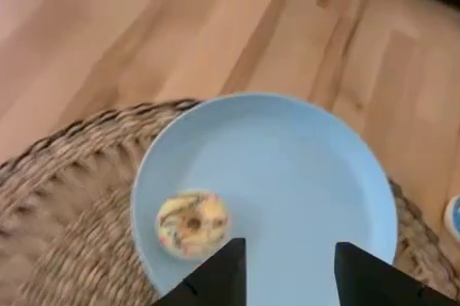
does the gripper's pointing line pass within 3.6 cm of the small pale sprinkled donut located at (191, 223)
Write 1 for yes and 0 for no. 0
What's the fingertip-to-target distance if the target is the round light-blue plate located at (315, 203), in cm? 16.5 cm
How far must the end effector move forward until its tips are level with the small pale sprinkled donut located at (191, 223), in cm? 11.1 cm
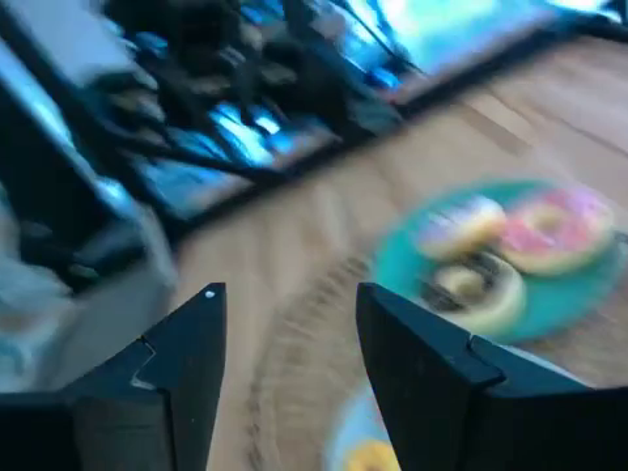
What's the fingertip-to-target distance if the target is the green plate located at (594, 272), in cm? 32.9 cm
